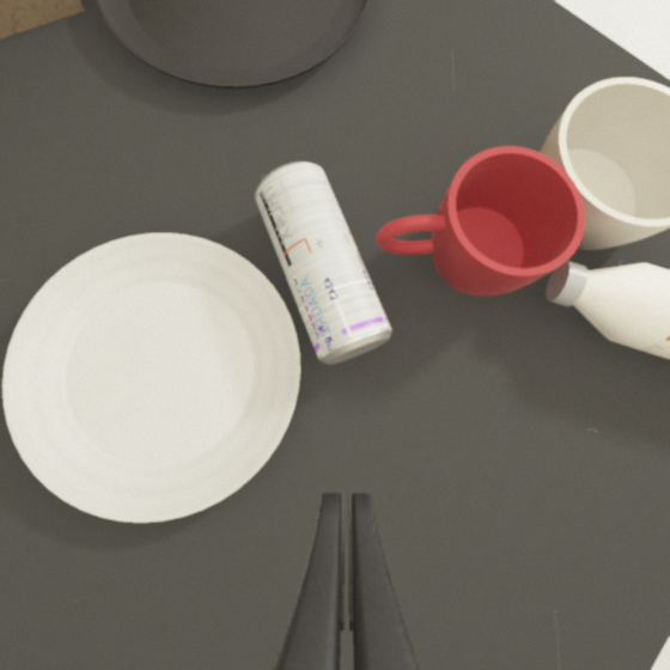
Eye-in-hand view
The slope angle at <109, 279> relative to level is 22 deg.
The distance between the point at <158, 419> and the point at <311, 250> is 156 mm.
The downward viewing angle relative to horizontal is 78 deg.
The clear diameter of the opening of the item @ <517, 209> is 79 mm.
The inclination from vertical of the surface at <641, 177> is 14 deg.
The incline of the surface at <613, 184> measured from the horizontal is 0 deg.
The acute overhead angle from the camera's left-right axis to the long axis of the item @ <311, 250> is 68 deg.
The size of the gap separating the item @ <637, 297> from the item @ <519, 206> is 11 mm.
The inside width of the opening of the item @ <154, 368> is 193 mm.
